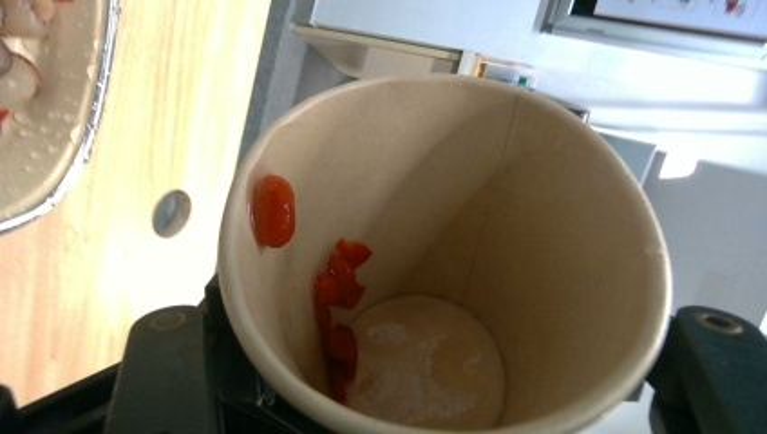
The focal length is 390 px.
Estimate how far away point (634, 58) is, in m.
1.237
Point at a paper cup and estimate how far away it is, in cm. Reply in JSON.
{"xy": [444, 254], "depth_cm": 16.2}
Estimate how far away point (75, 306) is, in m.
0.311
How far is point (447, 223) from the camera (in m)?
0.150
